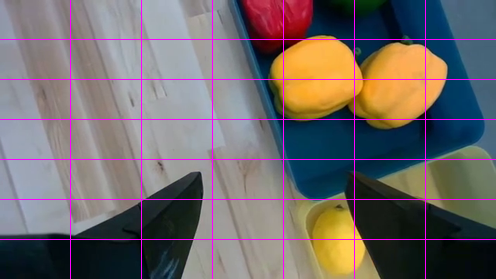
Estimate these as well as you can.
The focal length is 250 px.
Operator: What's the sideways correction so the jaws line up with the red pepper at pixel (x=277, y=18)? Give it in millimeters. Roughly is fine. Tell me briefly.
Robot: My estimate is 11 mm to the right.
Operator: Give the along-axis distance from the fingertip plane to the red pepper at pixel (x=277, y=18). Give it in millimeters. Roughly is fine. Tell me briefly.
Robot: 153 mm or so.
